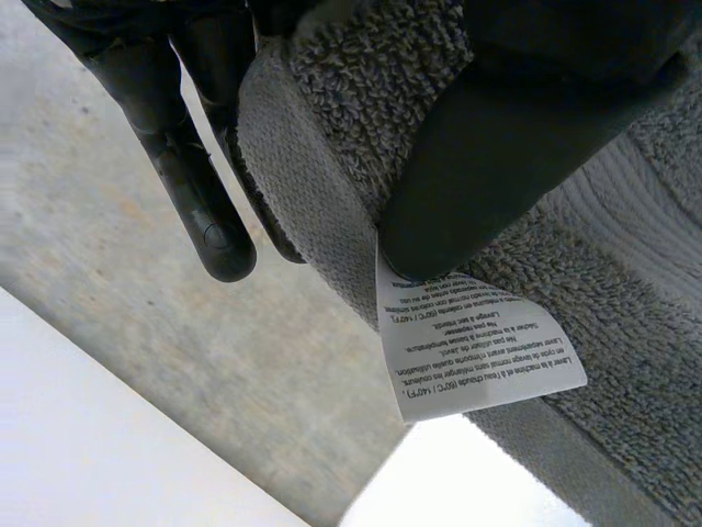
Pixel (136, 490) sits 58.3 cm from the camera.
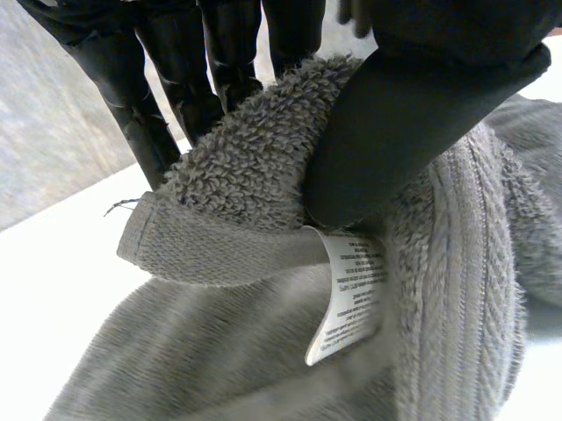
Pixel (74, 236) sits 49.5 cm from the camera.
